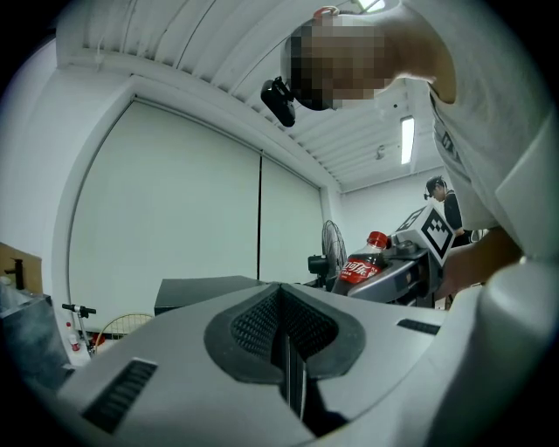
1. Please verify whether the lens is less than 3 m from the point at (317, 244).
yes
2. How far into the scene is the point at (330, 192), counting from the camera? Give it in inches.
100.5 in
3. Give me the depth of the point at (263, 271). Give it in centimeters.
139.3 cm
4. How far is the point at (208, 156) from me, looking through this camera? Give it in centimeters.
110.9 cm
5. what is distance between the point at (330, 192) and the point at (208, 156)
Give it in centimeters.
225.3 cm
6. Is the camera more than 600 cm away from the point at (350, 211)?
no
